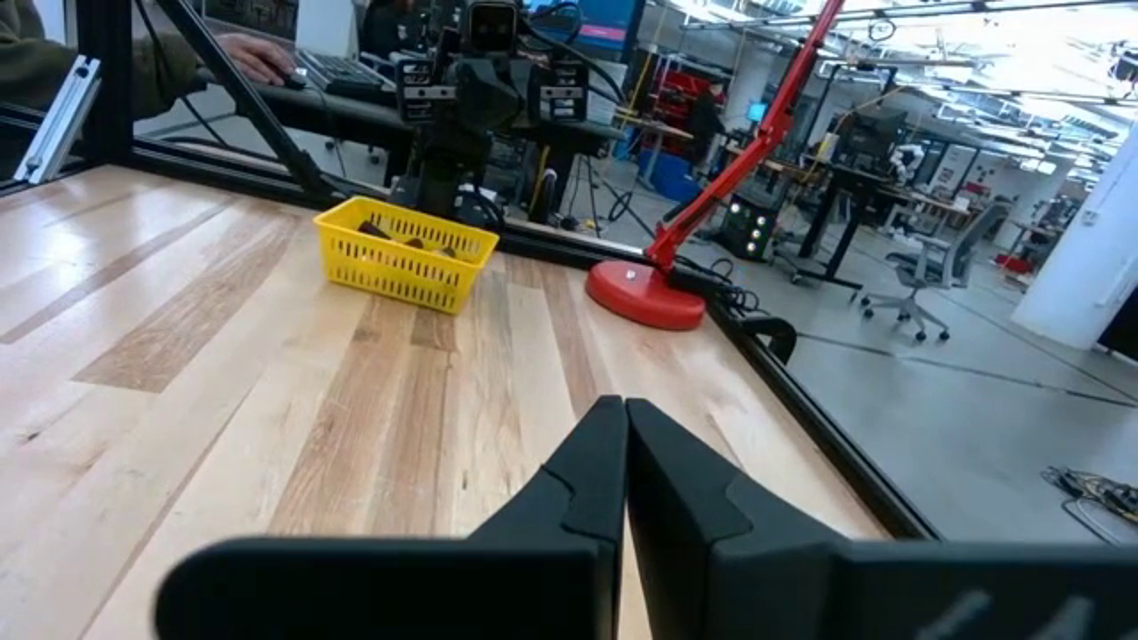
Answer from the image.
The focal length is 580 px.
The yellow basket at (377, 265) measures 14.5 cm across.
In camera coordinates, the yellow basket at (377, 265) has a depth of 52.0 cm.
